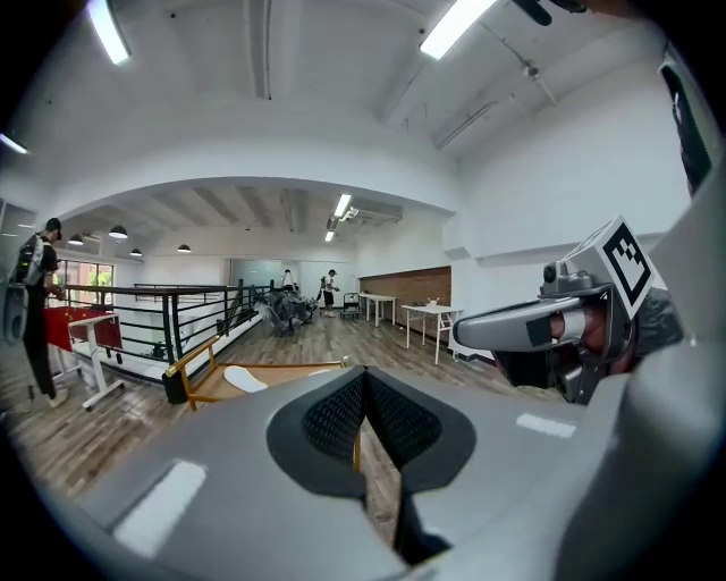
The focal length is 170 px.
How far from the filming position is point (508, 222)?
1.597 m

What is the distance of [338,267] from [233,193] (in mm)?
4238

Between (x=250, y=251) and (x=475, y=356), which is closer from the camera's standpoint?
(x=475, y=356)

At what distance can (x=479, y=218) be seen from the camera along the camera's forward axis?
1.975m

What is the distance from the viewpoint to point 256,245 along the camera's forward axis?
5599 millimetres

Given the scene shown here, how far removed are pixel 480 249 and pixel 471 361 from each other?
1.568 metres

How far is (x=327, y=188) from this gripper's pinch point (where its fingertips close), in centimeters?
199.1

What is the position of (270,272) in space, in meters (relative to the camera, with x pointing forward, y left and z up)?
(6.064, 3.664, 0.449)

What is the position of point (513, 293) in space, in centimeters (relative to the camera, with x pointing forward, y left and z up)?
(168.4, -177.1, -10.6)

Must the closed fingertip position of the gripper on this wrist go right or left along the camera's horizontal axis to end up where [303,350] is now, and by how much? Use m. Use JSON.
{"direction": "left", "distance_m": 1.040}

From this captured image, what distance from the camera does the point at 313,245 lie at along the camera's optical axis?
621.7 cm

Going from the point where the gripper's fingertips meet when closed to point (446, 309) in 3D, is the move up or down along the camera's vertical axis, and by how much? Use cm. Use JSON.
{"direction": "down", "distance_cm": 29.5}

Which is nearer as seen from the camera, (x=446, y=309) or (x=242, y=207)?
(x=446, y=309)

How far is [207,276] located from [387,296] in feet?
22.071

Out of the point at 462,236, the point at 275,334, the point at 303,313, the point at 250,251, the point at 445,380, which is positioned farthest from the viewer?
the point at 250,251

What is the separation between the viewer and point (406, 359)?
2.354m

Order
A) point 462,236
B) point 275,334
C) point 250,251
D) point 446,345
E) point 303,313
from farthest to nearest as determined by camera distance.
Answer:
point 250,251, point 303,313, point 275,334, point 446,345, point 462,236

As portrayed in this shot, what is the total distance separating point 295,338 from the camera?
318.1 centimetres

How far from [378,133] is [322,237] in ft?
16.082

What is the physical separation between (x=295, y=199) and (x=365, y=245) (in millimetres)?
3020

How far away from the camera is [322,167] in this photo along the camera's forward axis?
157.2 centimetres

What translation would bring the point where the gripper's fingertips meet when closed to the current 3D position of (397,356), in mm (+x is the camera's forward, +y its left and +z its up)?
(2331, -468, -1039)

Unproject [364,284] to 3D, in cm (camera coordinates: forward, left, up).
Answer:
(681.4, 5.1, 1.4)

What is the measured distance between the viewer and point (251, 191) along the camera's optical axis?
3.640 meters

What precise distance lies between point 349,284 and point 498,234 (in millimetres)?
5418

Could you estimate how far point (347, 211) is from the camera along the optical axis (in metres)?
3.846

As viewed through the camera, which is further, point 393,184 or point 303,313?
point 303,313
